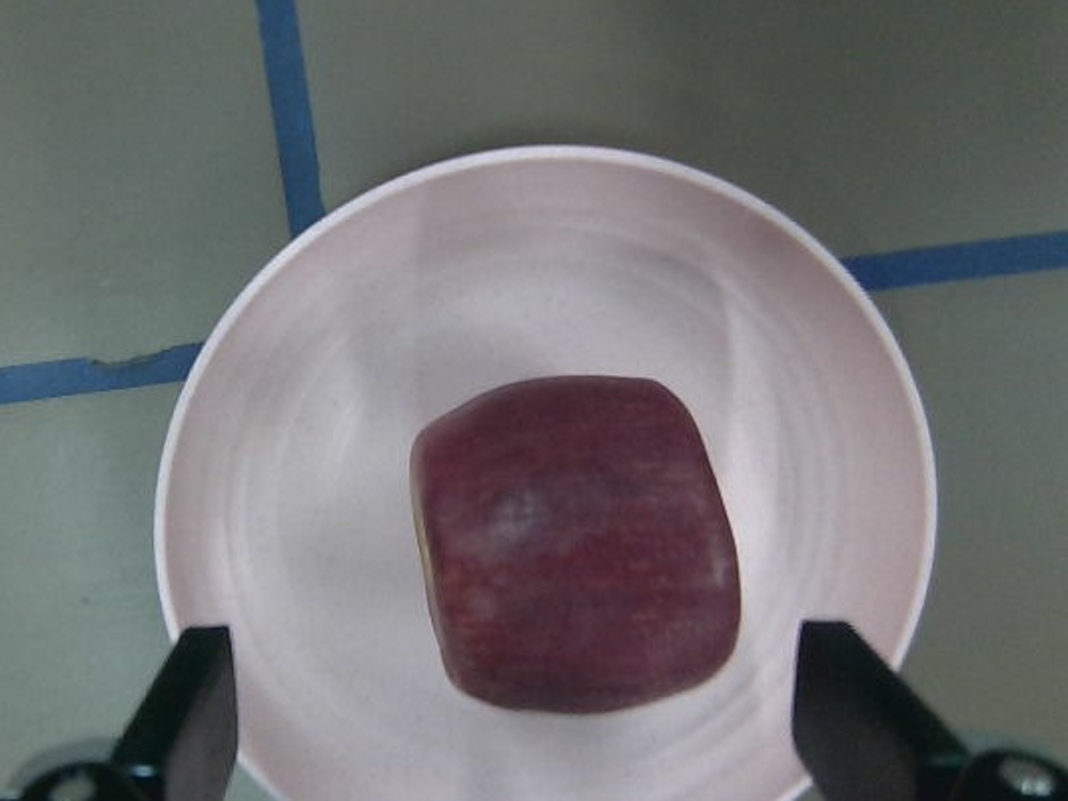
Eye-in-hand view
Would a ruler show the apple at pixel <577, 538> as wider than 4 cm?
yes
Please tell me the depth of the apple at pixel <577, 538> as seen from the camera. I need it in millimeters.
172 mm, roughly.
